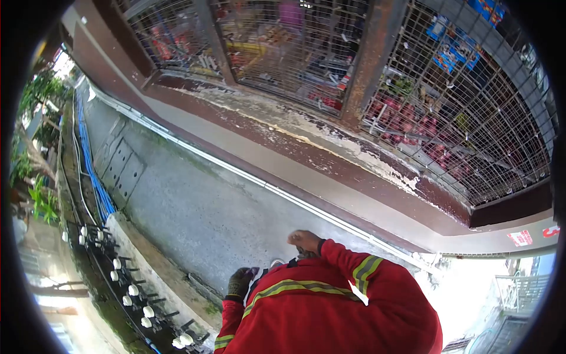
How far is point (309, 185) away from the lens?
3.378ft

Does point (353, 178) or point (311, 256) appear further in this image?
point (311, 256)

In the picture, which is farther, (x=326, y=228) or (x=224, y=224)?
(x=224, y=224)

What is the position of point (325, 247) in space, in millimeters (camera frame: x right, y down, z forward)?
(112, 206, 524)

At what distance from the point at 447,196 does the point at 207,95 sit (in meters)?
0.859

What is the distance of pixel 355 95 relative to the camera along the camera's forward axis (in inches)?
13.47

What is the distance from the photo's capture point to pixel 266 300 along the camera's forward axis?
343 mm

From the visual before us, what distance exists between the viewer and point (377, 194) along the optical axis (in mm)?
543

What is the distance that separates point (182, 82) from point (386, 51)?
2.367 feet

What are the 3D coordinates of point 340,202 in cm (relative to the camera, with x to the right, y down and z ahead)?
(29.7, 12.7, 100.8)

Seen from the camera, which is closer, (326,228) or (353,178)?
(353,178)

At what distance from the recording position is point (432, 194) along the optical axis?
0.406 m

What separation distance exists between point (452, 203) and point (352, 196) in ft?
1.927

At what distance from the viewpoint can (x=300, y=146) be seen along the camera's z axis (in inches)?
20.67

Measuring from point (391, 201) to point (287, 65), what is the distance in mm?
506

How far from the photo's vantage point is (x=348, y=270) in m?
0.441

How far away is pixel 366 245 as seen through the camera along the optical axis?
48.91 inches

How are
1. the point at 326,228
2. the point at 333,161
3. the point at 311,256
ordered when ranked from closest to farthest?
1. the point at 333,161
2. the point at 311,256
3. the point at 326,228

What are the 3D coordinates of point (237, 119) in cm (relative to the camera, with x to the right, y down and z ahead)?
(-17.0, -20.3, 56.1)

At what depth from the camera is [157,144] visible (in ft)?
5.634

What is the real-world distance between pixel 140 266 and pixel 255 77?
1827 millimetres

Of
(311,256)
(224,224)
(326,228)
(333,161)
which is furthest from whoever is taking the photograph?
(224,224)

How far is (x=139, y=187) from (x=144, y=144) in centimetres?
58.6
